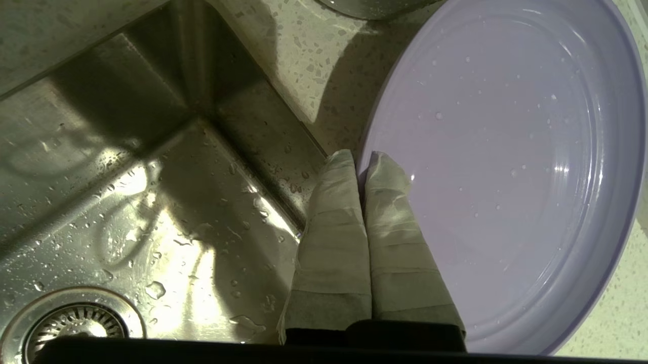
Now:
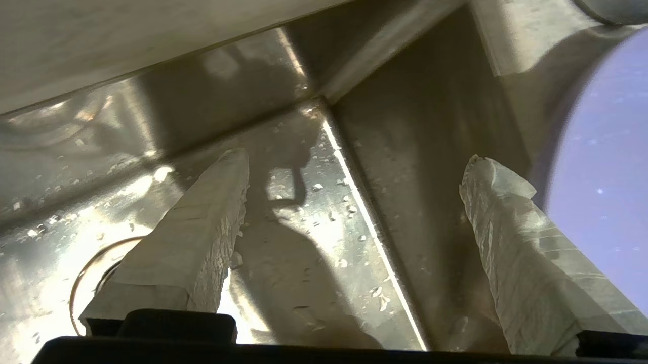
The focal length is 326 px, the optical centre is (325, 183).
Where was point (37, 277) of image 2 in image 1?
out of view
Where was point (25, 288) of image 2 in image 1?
out of view
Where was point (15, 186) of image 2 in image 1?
out of view
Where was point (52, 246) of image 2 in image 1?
out of view
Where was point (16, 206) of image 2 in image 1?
out of view
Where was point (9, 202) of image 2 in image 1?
out of view
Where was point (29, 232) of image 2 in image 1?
out of view
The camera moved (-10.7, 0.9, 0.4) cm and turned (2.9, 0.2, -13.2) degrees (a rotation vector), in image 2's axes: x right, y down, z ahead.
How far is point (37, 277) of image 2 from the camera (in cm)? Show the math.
Same point in image 1: out of view, so can't triangulate
Estimated depth ≈ 28.0 cm
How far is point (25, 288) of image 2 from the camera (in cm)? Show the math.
Same point in image 1: out of view, so can't triangulate
Estimated depth ≈ 27.8 cm
